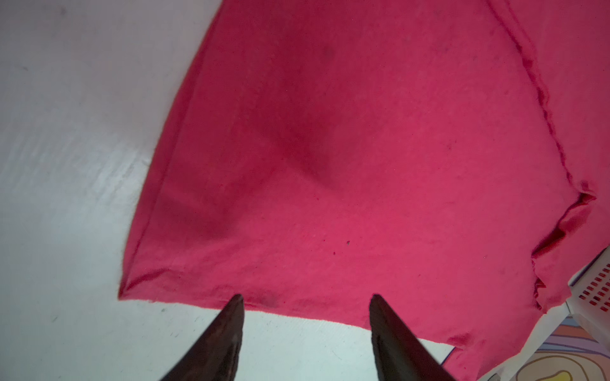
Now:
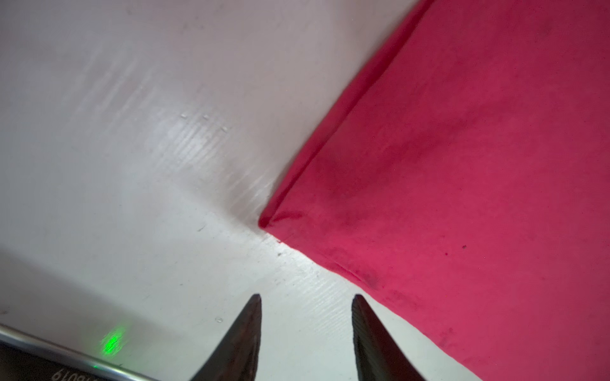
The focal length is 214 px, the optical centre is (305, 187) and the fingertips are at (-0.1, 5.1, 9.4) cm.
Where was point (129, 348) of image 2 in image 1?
out of view
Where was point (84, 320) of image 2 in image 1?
out of view
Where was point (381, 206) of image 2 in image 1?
[248, 235]
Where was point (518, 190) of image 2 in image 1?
[373, 183]
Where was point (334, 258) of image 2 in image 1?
[218, 297]
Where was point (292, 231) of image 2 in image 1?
[157, 289]
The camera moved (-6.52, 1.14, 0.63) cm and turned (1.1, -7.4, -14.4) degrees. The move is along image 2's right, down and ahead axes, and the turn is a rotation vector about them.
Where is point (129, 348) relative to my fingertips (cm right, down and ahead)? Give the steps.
Same point in image 1: out of view, so can't triangulate
Depth ≈ 13.5 cm
Right of the camera ≈ -11.2 cm
Down from the camera ≈ 9.6 cm
Offset = (right, down, depth) - fingertips = (-11.2, 9.6, 13.5) - (-0.1, 5.1, 9.4) = (-11.1, 4.5, 4.1) cm
Would the fingertips close on that exact spot? no
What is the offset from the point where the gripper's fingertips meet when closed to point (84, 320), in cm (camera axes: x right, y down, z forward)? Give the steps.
Same point in image 1: out of view, so can't triangulate
Depth ≈ 12.1 cm
Right of the camera ≈ -12.6 cm
Down from the camera ≈ 7.1 cm
Offset = (right, down, depth) - fingertips = (-12.6, 7.1, 12.1) - (-0.1, 5.1, 9.4) = (-12.5, 2.0, 2.7) cm
Would the fingertips close on that exact spot? no
